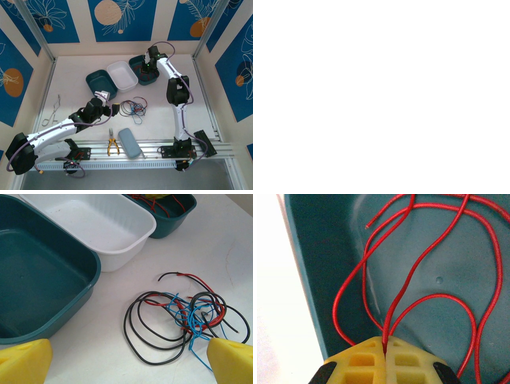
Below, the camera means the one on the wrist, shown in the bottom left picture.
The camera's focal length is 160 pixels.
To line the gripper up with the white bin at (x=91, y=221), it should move 0.086 m left and 0.056 m up.
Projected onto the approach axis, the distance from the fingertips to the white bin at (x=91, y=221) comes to 0.316 m.
